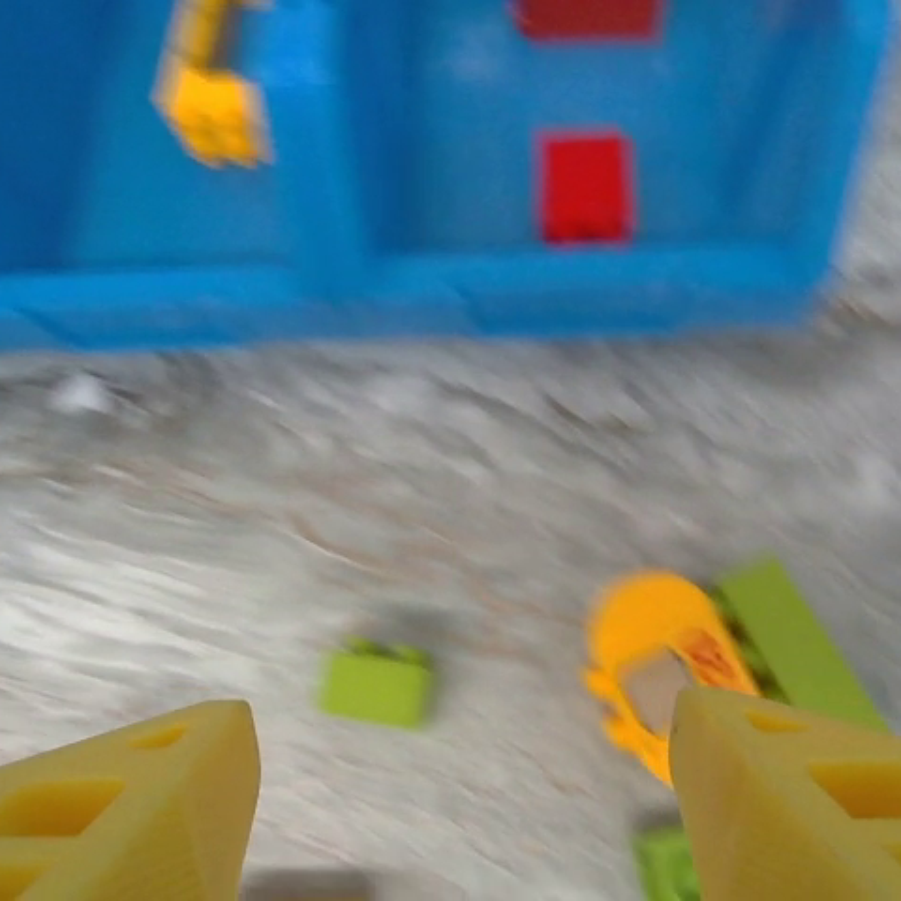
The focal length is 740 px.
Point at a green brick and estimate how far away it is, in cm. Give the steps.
Position in the image: (374, 684)
Endpoints: (325, 674), (432, 692)
Size in the image = √((432 − 325)² + (692 − 674)²) = 109 px
Real size ≈ 3.3 cm
Depth = focal length × real size / size in the image = 740 × 3.3 / 109 = 22.4 cm
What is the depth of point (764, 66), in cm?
23.7
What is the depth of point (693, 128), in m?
0.298
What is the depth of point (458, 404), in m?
0.277
